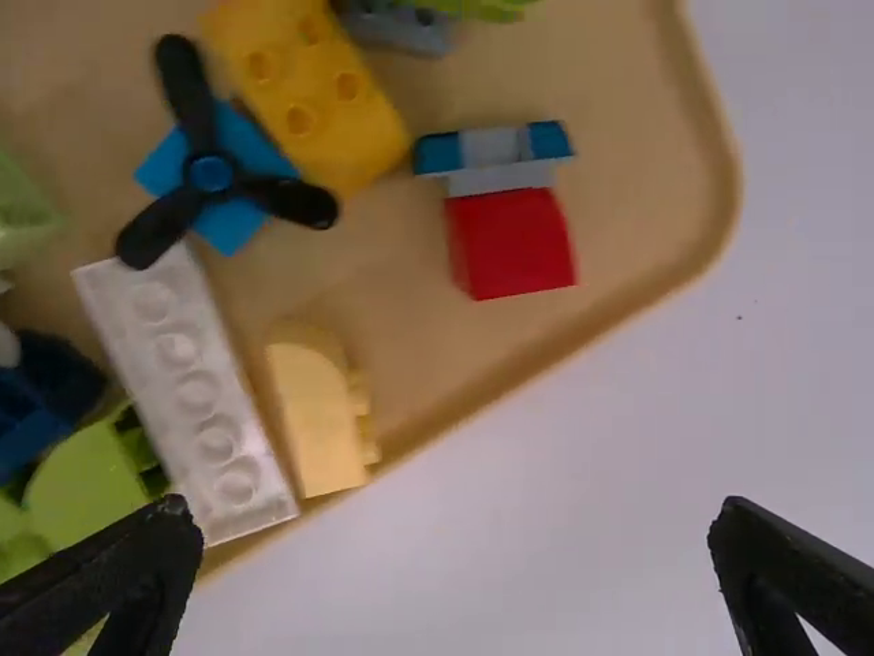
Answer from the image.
Depth-wise, along the approach, the yellow block @ [295, 69] lies in front of the fingers by 3.6 inches.
The lateral move that lines the hand up with the yellow block @ [295, 69] is 1.7 inches left.
